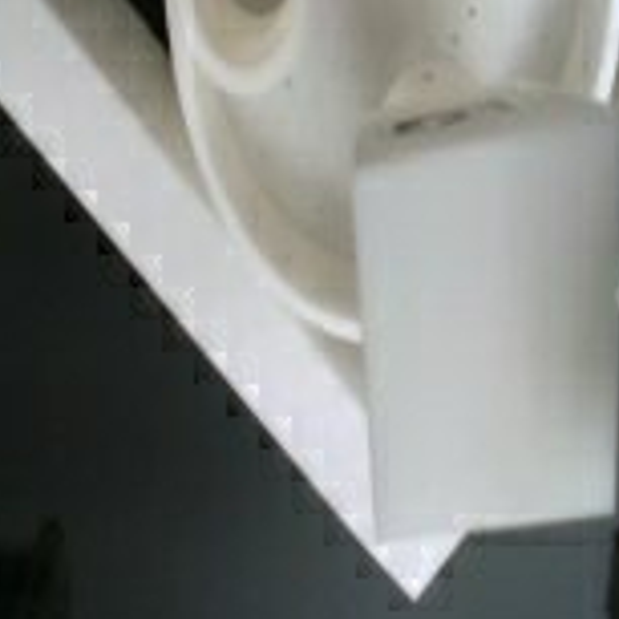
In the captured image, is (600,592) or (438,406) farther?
(600,592)

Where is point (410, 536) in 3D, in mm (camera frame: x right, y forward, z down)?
(15, 97, 19)

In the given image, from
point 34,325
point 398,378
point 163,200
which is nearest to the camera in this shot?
point 398,378

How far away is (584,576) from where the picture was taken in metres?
0.212

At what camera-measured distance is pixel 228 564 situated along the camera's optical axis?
22.5 cm

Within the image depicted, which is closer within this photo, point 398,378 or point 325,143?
point 398,378

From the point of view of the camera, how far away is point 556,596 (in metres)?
0.215

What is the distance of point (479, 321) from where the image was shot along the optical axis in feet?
0.287

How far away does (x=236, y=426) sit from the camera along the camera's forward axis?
20.9 cm

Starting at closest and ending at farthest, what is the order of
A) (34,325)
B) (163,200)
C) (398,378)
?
(398,378), (163,200), (34,325)

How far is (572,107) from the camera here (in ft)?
0.281

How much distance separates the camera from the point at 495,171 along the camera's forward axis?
0.082m

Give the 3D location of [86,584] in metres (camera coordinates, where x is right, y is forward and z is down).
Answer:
(-0.081, 0.234, 0.056)

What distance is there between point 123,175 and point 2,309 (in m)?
0.075

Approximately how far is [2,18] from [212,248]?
0.058m

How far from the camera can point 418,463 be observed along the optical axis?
0.094 m

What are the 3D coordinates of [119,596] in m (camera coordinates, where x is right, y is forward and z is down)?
(-0.069, 0.234, 0.058)

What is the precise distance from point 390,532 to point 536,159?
0.037 metres

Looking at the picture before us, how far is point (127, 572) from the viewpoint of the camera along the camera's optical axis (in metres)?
0.231

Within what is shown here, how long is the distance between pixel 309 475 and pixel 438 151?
0.337ft

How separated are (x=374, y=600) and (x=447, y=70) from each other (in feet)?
0.377

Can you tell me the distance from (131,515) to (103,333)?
41mm

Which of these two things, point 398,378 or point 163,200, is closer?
point 398,378
